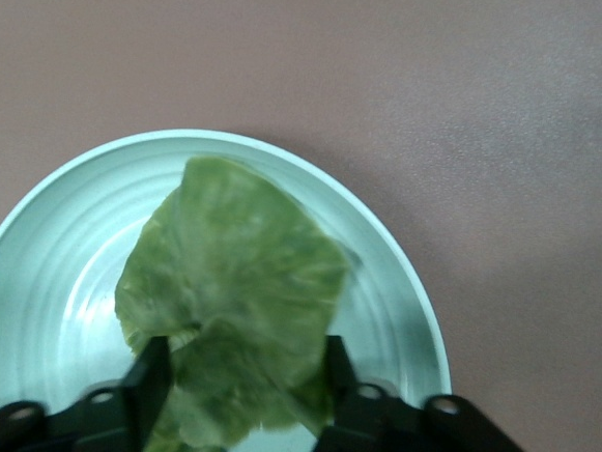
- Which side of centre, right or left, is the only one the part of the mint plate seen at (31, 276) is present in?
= left
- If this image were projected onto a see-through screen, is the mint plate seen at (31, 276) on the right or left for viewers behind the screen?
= right
